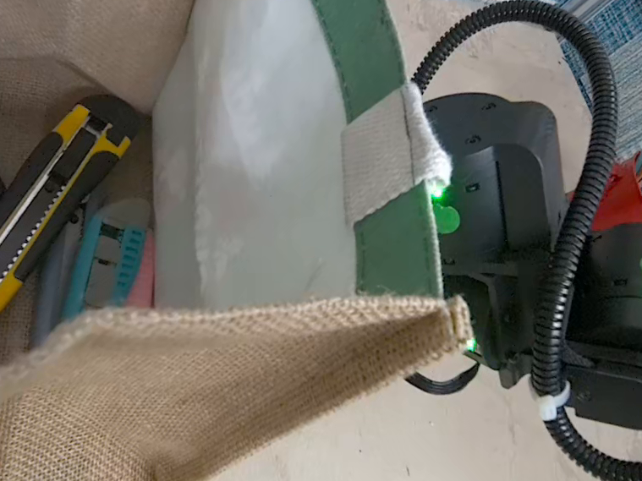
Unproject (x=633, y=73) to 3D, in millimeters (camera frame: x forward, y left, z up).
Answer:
(833, -466, 234)

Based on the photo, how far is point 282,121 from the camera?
232 mm

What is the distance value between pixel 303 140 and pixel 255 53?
4.6 centimetres

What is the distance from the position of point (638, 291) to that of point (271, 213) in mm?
150

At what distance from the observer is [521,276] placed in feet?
0.834

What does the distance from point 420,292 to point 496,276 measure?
0.385ft

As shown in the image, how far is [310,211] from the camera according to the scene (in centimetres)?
21.0

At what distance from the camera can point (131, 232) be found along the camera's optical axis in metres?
0.349

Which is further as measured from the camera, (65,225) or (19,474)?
(65,225)

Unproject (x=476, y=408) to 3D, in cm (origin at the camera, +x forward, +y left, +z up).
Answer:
(46.9, -12.7, -12.9)

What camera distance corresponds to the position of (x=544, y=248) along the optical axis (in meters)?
0.247

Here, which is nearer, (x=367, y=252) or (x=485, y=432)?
(x=367, y=252)

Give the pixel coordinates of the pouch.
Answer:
(71,418)

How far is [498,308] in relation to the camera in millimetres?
265

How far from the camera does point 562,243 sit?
9.24 inches

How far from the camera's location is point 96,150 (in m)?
0.343

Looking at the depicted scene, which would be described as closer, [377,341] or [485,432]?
[377,341]

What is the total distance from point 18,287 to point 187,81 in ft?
0.440
